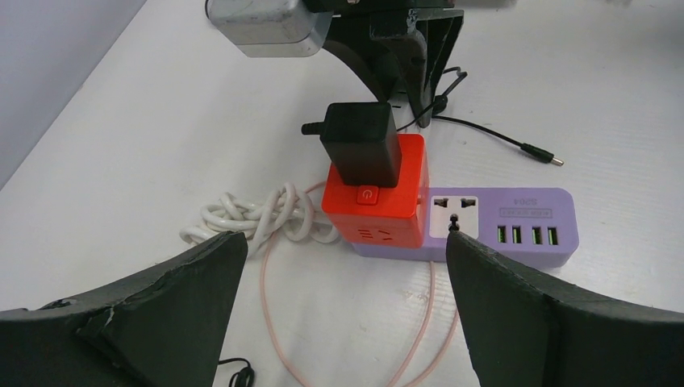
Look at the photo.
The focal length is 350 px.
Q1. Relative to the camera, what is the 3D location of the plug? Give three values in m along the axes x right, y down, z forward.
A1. (0.007, -0.023, 0.180)

